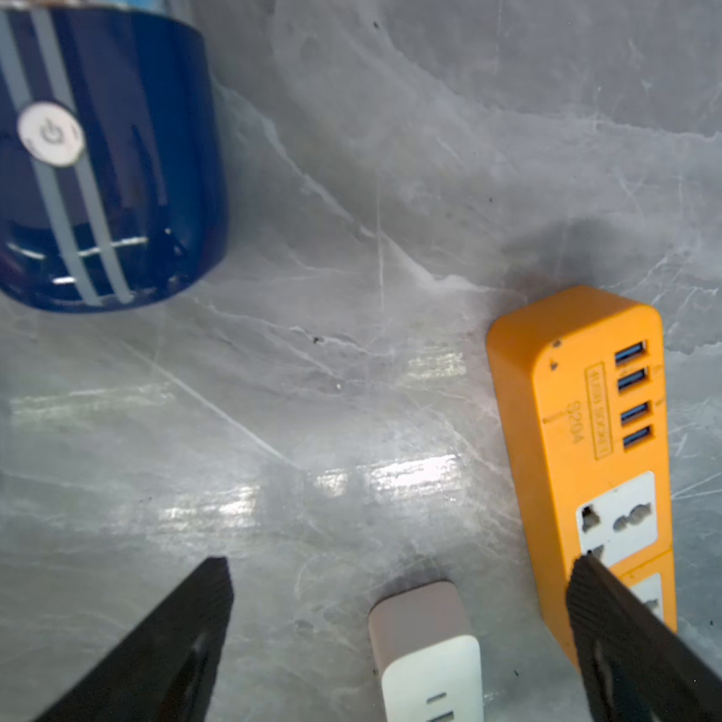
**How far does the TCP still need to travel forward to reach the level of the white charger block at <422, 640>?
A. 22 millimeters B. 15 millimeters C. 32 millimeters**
C

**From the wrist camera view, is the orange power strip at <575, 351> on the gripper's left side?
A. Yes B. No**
B

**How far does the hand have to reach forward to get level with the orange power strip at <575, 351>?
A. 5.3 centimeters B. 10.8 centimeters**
A

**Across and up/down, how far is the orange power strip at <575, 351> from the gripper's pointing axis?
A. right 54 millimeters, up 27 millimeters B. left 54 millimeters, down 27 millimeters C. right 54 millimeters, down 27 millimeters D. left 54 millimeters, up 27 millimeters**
A

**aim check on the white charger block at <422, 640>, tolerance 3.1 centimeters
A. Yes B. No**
B

